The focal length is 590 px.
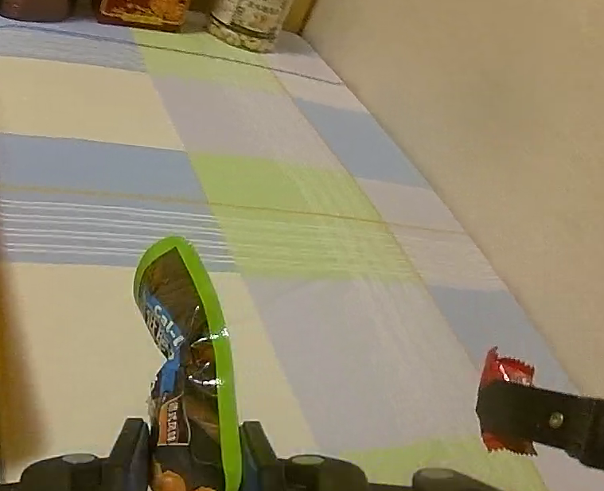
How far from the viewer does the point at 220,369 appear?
13.8cm

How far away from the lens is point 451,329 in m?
0.47

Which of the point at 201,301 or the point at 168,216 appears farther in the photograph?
the point at 168,216

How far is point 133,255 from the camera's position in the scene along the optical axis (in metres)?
0.38

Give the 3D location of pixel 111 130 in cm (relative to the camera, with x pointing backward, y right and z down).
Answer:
(-48.4, -15.9, -10.1)

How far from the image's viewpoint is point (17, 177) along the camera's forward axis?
15.31 inches

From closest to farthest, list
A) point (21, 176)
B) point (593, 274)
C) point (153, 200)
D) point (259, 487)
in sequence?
point (259, 487)
point (21, 176)
point (153, 200)
point (593, 274)

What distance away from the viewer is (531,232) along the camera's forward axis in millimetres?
556

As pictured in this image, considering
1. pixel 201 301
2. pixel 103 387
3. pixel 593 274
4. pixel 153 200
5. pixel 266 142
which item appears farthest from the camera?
pixel 266 142

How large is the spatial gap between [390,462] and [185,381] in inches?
9.34

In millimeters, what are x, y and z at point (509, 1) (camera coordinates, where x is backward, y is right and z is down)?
(-569, 228, -256)

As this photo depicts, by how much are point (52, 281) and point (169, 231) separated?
4.04 inches

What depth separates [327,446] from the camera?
0.33m

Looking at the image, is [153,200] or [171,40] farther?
[171,40]

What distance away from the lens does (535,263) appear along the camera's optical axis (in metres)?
0.55

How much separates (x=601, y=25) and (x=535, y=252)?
0.23 meters

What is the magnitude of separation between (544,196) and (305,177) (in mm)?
233

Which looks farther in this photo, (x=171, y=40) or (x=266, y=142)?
(x=171, y=40)

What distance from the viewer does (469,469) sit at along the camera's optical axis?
366 mm

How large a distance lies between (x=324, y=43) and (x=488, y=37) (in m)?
0.30

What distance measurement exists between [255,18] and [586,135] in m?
0.42

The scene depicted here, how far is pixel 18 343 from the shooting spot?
0.953ft

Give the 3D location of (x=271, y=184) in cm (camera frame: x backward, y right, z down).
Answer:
(-52.0, -2.6, -5.4)
